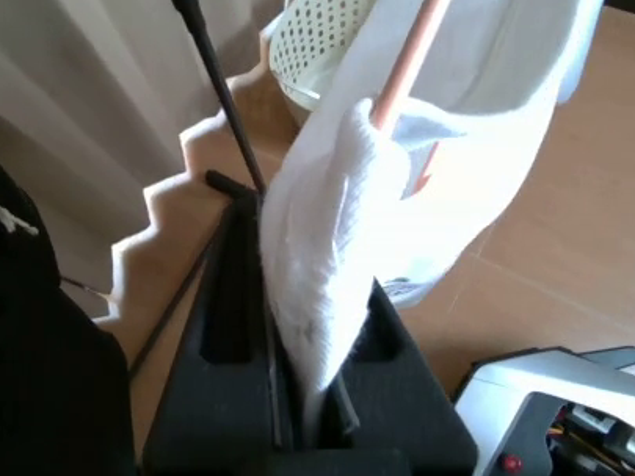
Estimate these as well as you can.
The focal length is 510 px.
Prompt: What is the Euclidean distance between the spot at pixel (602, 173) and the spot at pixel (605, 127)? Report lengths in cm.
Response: 12.5 centimeters.

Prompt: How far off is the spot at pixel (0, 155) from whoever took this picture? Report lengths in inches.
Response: 33.4 inches.

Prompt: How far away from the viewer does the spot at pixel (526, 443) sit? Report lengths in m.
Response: 0.956 meters.

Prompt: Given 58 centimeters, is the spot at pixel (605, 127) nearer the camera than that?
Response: No.

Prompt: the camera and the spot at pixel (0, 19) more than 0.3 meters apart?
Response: Yes.

